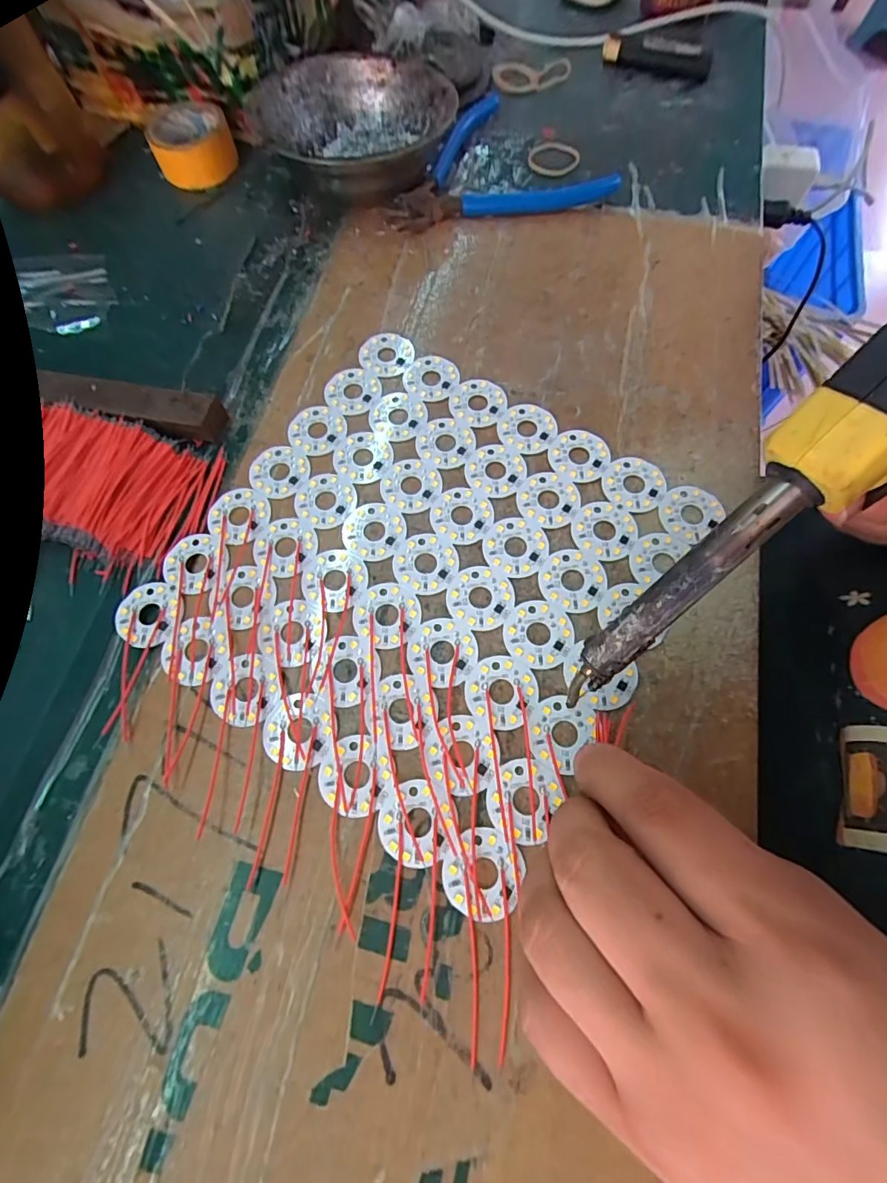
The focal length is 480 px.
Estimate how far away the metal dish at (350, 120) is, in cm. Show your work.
Opposite edges: (243, 115), (457, 115)
Actual span ≈ 13.9 cm
Span in the image = 457 - 243 = 214 px
Depth = focal length · actual span / span in the image = 480 · 13.9 / 214 = 31.2 cm
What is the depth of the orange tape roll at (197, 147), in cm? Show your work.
Opposite edges: (148, 146), (236, 146)
Actual span ≈ 6.0 cm
Span in the image = 236 - 148 = 88 px
Depth = focal length · actual span / span in the image = 480 · 6.0 / 88 = 32.7 cm
